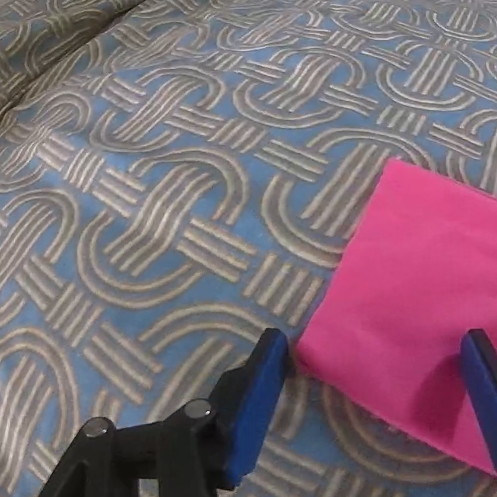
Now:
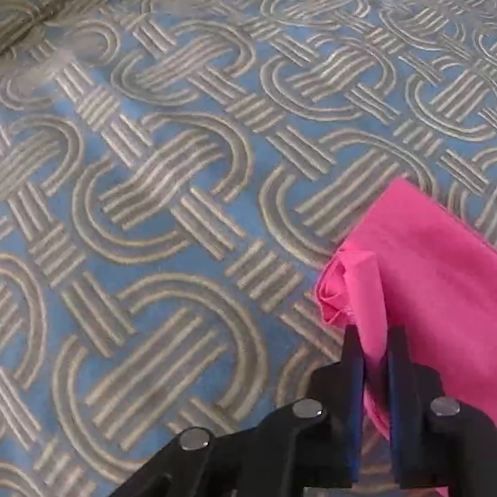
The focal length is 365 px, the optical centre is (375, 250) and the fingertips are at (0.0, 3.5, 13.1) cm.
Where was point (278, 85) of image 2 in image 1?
[253, 105]
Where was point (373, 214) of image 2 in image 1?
[378, 200]
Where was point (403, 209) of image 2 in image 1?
[407, 189]
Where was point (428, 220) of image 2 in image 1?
[434, 193]
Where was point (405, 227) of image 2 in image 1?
[413, 205]
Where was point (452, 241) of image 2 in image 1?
[464, 207]
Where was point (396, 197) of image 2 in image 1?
[397, 179]
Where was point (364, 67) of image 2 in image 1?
[331, 69]
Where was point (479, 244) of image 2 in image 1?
[492, 203]
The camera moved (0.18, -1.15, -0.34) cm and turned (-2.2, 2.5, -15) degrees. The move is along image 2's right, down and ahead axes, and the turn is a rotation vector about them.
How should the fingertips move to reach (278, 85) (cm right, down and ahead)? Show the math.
In image 1: (253, 105)
Lens distortion: large, but it has little effect on this depth
Corrected for the turn = (253, 105) rotated by (2.2, -2.5, 15) degrees = (278, 57)
Parallax in y = 57 − 85 = -28 px
Pixels from centre = 57 − 250 = -193 px
Depth = (focal length × move down − pixels from centre × move ahead) / parallax = (365 × (-1.15) − (-193) × (-0.34)) / (-28) = (-419.75 − 65.62) / (-28) = -485.37 / (-28) = 17.3 cm
Right of the camera ≈ -5.2 cm
Down from the camera ≈ -8.7 cm
From the fingertips = (right, down, depth) − fingertips = (-5.2, -8.7, 17.3) − (0.0, 3.5, 13.1) = (-5.2, -12.2, 4.2) cm
Would closing now pinch that exact spot? no
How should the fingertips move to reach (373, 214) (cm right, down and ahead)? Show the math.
In image 1: (378, 200)
Lens distortion: small
Corrected for the turn = (378, 200) rotated by (2.2, -2.5, 15) degrees = (377, 186)
Parallax in y = 186 − 214 = -28 px
Pixels from centre = 186 − 250 = -64 px
Depth = (focal length × move down − pixels from centre × move ahead) / parallax = (365 × (-1.15) − (-64) × (-0.34)) / (-28) = (-419.75 − 21.76) / (-28) = -441.51 / (-28) = 15.8 cm
Right of the camera = (x − centre x) × depth / focal length = (373 − 375) × 15.8 / 365 = -0.1 cm
Down from the camera = (y − centre y) × depth / focal length = (214 − 250) × 15.8 / 365 = -1.6 cm
From the fingertips = (right, down, depth) − fingertips = (-0.1, -1.6, 15.8) − (0.0, 3.5, 13.1) = (-0.1, -5.1, 2.7) cm
Would closing now pinch that exact spot? no
